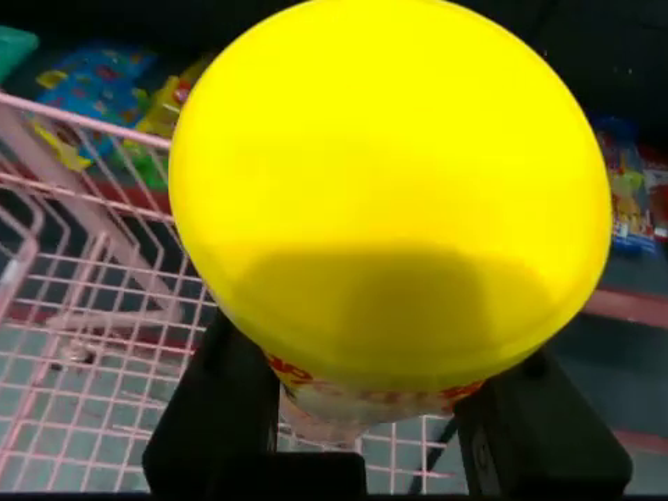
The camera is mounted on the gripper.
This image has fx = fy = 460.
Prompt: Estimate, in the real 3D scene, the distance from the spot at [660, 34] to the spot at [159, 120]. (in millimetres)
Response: approx. 664 millimetres

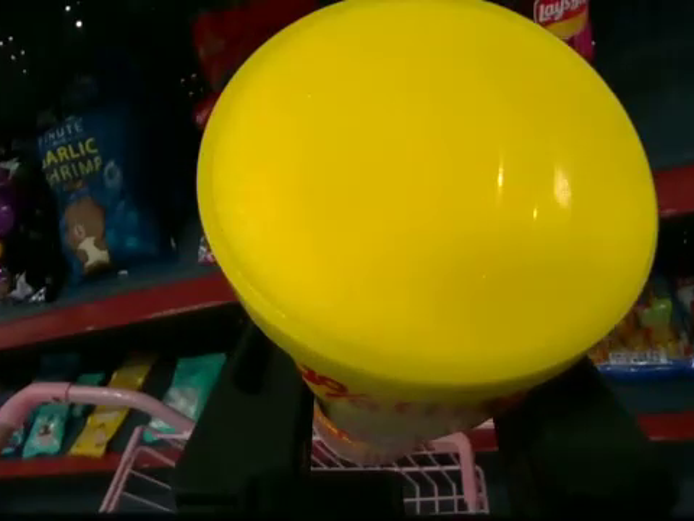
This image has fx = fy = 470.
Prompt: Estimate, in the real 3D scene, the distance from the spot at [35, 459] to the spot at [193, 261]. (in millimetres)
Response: approx. 744 millimetres

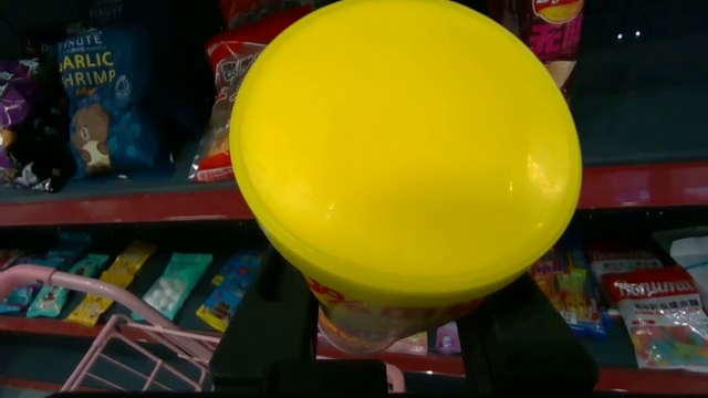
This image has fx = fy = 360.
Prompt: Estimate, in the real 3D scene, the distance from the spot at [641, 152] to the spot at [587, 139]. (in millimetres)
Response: approx. 45 millimetres

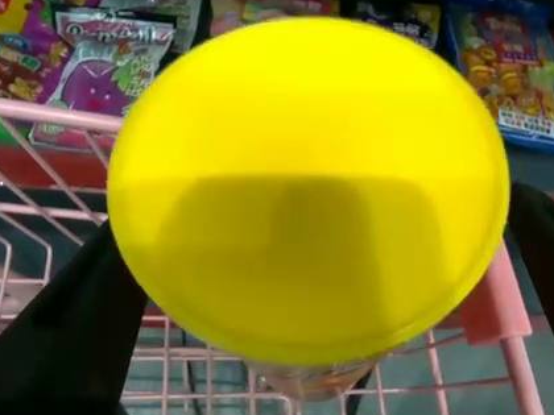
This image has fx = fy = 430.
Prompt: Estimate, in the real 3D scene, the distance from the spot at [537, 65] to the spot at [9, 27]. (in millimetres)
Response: approx. 578 millimetres

